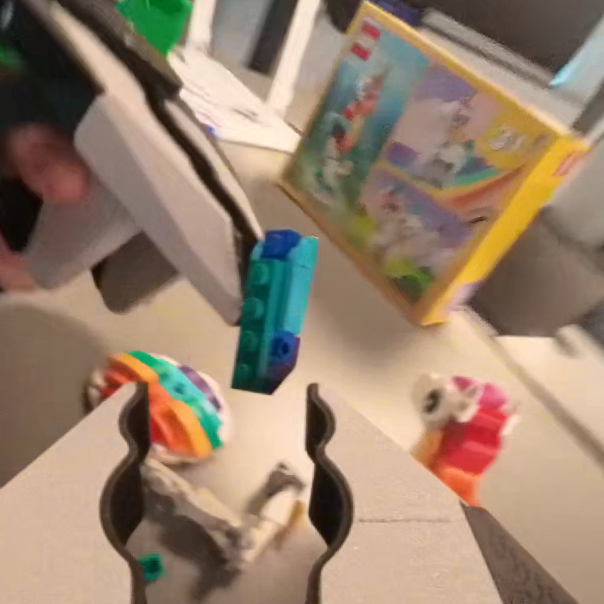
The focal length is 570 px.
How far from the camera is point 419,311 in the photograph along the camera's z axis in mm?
448

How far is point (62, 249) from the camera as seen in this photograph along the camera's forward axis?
168mm

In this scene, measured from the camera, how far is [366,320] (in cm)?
41.6

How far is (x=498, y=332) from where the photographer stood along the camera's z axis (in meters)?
0.538

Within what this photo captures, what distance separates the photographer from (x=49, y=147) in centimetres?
16.5

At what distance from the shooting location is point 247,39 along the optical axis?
289.0 cm
